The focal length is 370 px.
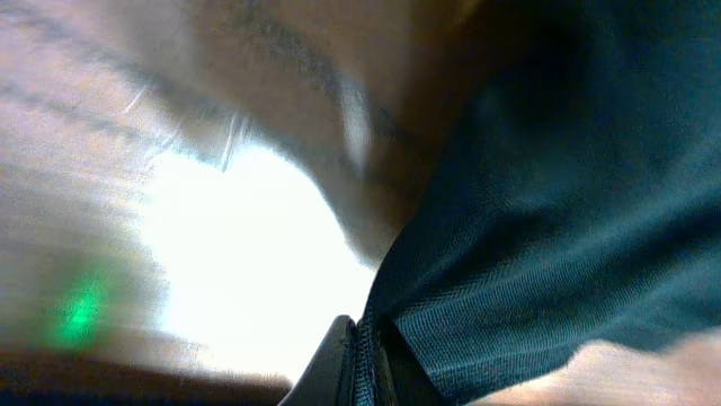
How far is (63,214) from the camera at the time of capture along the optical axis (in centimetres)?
9.7

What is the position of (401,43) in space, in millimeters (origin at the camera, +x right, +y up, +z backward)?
(9, 37, -85)

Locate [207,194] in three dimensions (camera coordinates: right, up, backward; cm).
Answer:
(-4.3, 0.3, -10.0)

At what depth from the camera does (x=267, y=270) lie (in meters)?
0.12

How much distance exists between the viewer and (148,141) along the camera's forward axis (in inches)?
3.52

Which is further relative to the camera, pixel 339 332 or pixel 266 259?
pixel 266 259

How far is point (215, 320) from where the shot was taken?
0.425ft

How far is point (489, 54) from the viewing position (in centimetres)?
9.0

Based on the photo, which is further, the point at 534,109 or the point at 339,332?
the point at 534,109

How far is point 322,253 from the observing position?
0.12m

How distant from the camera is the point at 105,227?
0.10 metres

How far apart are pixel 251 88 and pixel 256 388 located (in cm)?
13.0

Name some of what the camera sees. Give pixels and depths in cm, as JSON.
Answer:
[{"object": "dark fabric", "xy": [563, 226], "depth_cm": 12.0}]

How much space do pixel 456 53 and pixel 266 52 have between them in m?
0.04

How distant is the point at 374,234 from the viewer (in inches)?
4.59

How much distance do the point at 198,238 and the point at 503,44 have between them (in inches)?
3.88

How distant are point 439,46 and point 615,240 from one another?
4.08 inches

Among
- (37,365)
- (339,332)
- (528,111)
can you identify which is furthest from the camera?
(37,365)
